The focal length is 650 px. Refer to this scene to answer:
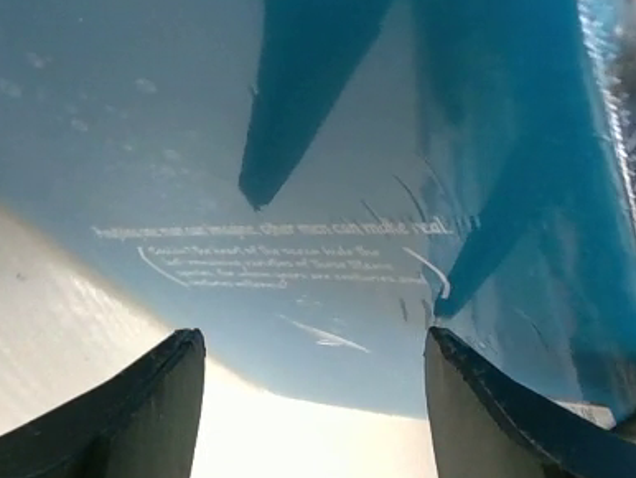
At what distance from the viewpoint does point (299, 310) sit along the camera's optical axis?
0.176 metres

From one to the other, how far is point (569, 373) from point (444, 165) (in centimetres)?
7.0

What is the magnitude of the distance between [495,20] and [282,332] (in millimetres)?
130

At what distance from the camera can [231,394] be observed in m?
0.253

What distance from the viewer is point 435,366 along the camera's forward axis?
0.435 feet

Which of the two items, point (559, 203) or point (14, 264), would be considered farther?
point (14, 264)

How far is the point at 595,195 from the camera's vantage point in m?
0.101

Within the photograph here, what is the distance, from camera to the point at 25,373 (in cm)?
18.4

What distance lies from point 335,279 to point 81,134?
0.065 meters

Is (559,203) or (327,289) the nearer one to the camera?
(559,203)

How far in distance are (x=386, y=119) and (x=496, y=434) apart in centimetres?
5.0

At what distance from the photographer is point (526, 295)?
0.130 m

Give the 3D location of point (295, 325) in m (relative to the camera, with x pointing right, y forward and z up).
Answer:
(-0.007, 0.187, -0.025)

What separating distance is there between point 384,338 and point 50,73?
0.340 feet

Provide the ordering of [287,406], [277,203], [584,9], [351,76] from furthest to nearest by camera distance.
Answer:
[287,406]
[277,203]
[351,76]
[584,9]

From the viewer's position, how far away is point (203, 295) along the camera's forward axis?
7.47 inches

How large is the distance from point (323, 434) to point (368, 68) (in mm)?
242

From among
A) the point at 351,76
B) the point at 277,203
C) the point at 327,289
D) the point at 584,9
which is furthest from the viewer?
the point at 327,289

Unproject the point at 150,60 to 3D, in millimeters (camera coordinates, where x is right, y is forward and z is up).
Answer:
(-28, 108, 30)

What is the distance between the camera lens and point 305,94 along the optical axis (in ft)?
0.343

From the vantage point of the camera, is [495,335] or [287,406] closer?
[495,335]

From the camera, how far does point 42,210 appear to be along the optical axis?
171 millimetres

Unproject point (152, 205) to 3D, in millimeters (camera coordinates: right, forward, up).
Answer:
(-39, 151, 8)
